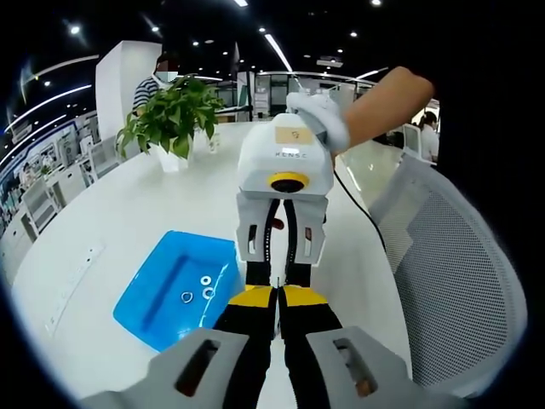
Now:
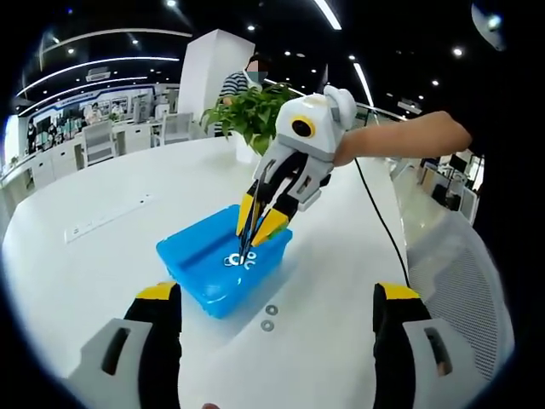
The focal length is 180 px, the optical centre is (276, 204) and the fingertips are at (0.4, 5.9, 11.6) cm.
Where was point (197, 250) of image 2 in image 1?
[154, 295]
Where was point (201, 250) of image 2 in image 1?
[156, 295]
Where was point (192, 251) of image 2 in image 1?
[150, 299]
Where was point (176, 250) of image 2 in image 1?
[133, 306]
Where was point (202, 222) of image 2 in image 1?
[148, 261]
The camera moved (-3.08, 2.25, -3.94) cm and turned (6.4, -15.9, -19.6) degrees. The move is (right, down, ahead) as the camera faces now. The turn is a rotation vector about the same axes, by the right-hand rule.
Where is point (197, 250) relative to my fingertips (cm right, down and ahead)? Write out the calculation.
In image 1: (154, 295)
Lens distortion: too large to triangulate
Estimated depth ≈ 26.0 cm
Right of the camera ≈ -12.6 cm
Down from the camera ≈ 7.3 cm
From the fingertips = (right, down, depth) - fingertips = (-12.6, 7.3, 26.0) - (0.4, 5.9, 11.6) = (-13.0, 1.4, 14.4) cm
Is that point where the fingertips would close? no
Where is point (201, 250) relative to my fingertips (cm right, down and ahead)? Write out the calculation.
In image 1: (156, 295)
Lens distortion: too large to triangulate
Estimated depth ≈ 26.5 cm
Right of the camera ≈ -12.0 cm
Down from the camera ≈ 7.4 cm
From the fingertips = (right, down, depth) - fingertips = (-12.0, 7.4, 26.5) - (0.4, 5.9, 11.6) = (-12.4, 1.5, 14.9) cm
Is that point where the fingertips would close? no
